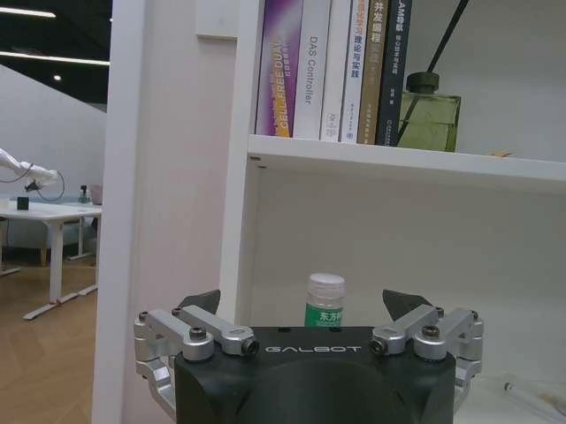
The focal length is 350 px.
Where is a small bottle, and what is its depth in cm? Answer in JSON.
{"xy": [327, 287], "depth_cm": 36.7}
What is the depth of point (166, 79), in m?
0.576
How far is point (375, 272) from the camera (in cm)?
58.8
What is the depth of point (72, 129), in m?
4.535
